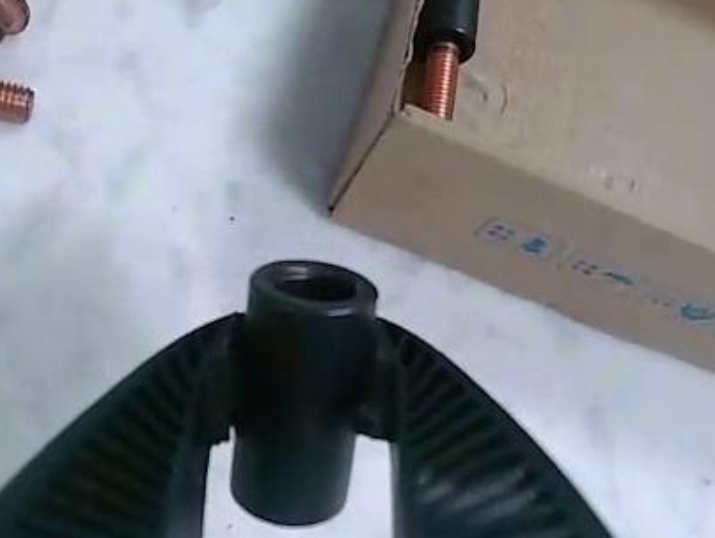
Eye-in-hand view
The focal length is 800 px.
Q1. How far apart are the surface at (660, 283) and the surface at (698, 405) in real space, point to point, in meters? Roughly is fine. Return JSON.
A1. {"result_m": 0.05}

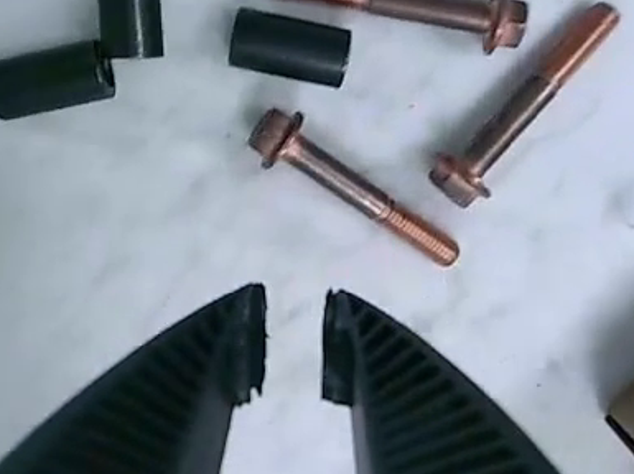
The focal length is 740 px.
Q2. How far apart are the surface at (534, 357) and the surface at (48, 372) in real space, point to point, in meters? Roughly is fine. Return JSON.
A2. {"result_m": 0.16}

